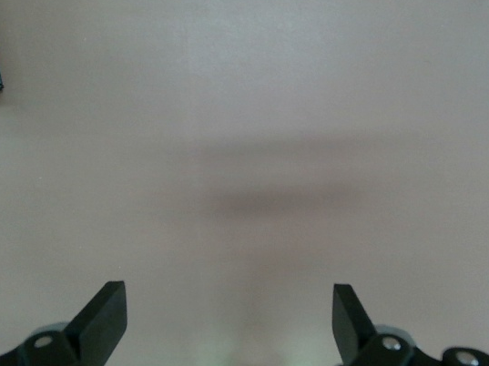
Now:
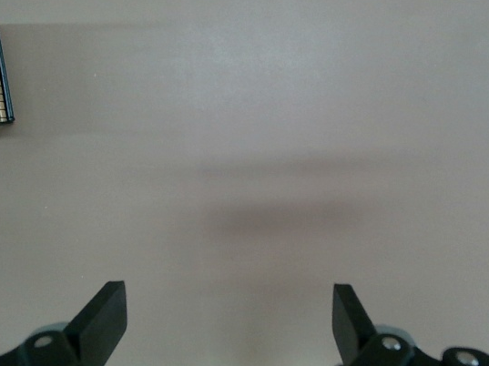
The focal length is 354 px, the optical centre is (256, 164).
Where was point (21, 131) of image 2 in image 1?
[11, 100]
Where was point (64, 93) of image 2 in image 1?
[53, 58]
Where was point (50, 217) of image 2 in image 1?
[45, 188]
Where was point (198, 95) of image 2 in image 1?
[194, 59]
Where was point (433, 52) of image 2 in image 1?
[441, 11]
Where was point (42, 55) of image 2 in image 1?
[28, 17]
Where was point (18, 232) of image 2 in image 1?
[13, 204]
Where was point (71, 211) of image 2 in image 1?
[66, 182]
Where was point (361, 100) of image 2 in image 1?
[364, 64]
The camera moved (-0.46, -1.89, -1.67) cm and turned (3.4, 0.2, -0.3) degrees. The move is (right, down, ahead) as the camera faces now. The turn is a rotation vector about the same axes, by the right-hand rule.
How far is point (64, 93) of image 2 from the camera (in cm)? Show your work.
Same point in image 1: (53, 58)
Lens distortion: small
Without the rotation = (53, 58) rotated by (-3.4, -0.2, 0.3) degrees = (55, 79)
Parallax in y = 79 − 93 = -14 px
Pixels from centre = 79 − 164 = -85 px
Depth = (focal length × move down − pixels from centre × move ahead) / parallax = (354 × (-1.89) − (-85) × (-1.67)) / (-14) = (-669.06 − 141.95) / (-14) = -811.01 / (-14) = 57.9 cm
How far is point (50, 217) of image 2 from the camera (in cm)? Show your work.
Same point in image 1: (45, 188)
Lens distortion: small
Without the rotation = (45, 188) rotated by (-3.4, -0.2, 0.3) degrees = (42, 208)
Parallax in y = 208 − 217 = -9 px, too small to triangulate
Estimated depth ≈ 61.3 cm
